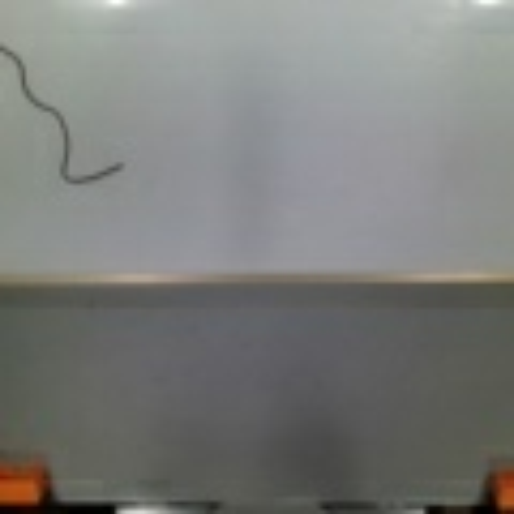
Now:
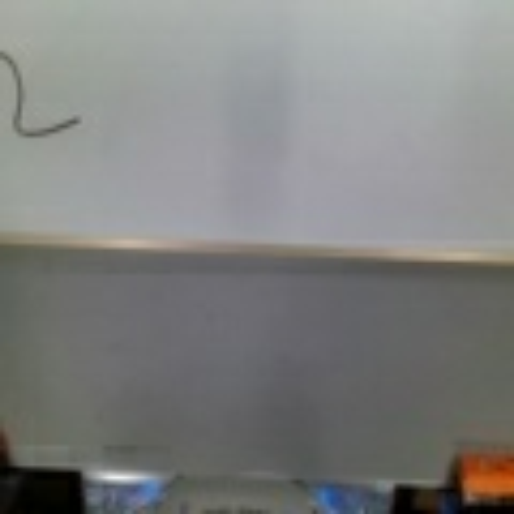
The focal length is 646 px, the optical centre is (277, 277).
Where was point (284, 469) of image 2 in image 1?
[320, 493]
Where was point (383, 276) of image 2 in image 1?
[410, 300]
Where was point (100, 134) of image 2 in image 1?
[141, 178]
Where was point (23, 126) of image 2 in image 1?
[70, 174]
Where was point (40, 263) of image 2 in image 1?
[83, 301]
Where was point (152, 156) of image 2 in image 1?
[189, 196]
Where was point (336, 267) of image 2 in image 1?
[365, 293]
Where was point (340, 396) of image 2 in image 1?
[372, 418]
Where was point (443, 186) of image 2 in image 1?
[465, 212]
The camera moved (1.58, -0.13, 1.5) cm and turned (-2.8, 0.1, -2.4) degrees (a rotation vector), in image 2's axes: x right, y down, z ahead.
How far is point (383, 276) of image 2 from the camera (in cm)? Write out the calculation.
Match in image 1: (410, 300)
Lens distortion: small
Without the rotation = (410, 300) rotated by (2.8, -0.1, 2.4) degrees = (408, 274)
Shift in x = 408 - 383 = 25 px
Pixels from centre = 408 - 277 = 131 px
Depth = (focal length · move right - pixels from centre · move ahead) / shift = (646 · 1.58 - 131 · 1.5) / 25 = (1020.68 - 196.5) / 25 = 824.18 / 25 = 33.0 cm
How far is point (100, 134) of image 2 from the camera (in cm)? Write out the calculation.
Match in image 1: (141, 178)
Lens distortion: small
Without the rotation = (141, 178) rotated by (2.8, -0.1, 2.4) degrees = (144, 140)
Shift in x = 144 - 100 = 44 px
Pixels from centre = 144 - 277 = -133 px
Depth = (focal length · move right - pixels from centre · move ahead) / shift = (646 · 1.58 - (-133) · 1.5) / 44 = (1020.68 - (-199.5)) / 44 = 1220.18 / 44 = 27.7 cm
